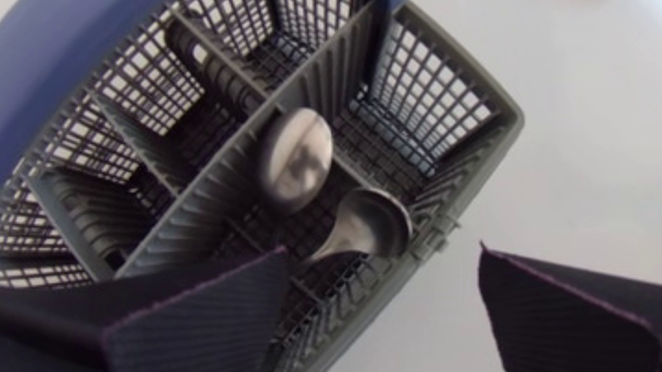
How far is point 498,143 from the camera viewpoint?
0.14 meters

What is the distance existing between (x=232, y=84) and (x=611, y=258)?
0.27 meters

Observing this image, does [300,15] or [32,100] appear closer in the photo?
[32,100]

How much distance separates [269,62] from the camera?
0.26 meters

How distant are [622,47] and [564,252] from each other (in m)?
0.18

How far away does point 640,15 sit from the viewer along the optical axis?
27.3cm

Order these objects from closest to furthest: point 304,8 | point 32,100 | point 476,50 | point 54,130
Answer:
point 32,100, point 54,130, point 304,8, point 476,50

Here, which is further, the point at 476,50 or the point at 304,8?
the point at 476,50

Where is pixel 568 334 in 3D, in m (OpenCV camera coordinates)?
(0.043, 0.028, 0.065)

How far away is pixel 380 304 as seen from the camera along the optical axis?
0.439 ft

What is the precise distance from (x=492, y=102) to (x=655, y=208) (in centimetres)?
22.3

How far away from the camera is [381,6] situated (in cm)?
14.5

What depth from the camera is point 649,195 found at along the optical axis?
255 mm

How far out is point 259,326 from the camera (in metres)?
0.10

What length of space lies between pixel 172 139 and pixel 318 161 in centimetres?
13.4

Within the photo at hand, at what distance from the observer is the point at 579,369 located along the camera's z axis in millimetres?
61

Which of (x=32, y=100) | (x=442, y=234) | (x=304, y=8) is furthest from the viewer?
(x=304, y=8)

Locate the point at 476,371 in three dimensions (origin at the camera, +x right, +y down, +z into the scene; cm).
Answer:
(9.1, 12.3, 24.4)

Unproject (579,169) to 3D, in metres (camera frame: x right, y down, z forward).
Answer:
(0.174, -0.009, 0.258)

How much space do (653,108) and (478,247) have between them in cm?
19.5

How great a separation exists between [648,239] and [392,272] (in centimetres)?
24.7

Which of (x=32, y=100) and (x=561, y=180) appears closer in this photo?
(x=32, y=100)

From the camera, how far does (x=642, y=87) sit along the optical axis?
10.43 inches
